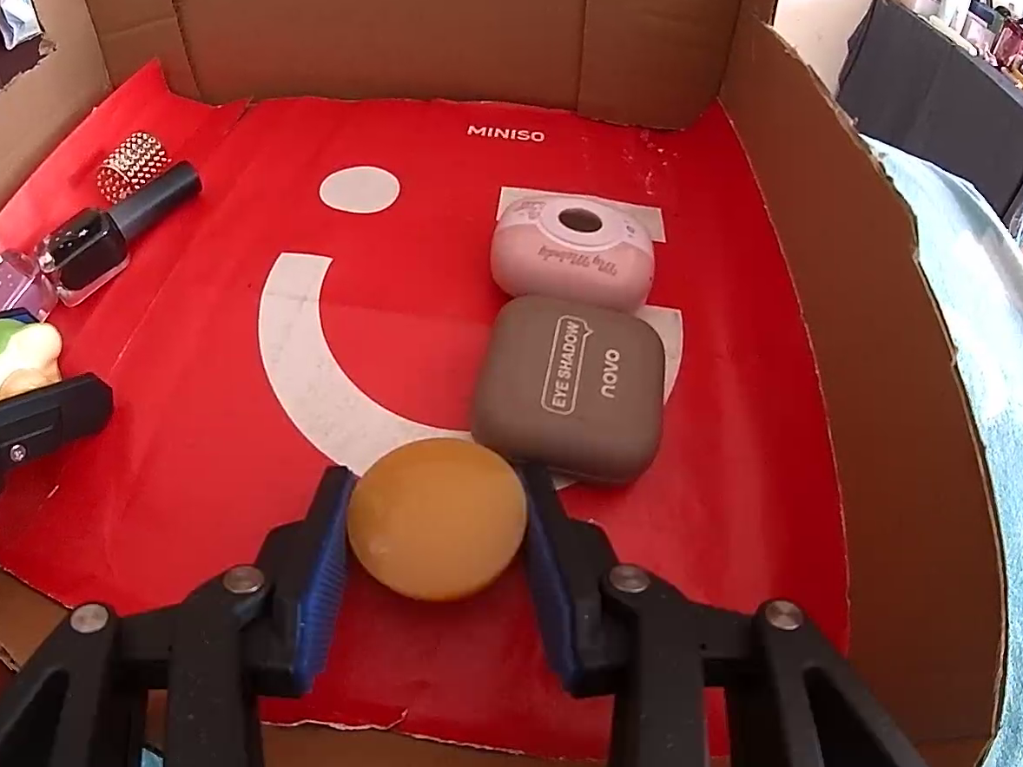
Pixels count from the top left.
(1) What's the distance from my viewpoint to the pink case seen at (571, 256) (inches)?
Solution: 6 in
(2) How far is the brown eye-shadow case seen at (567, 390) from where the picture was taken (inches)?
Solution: 5 in
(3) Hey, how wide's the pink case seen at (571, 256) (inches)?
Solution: 2 in
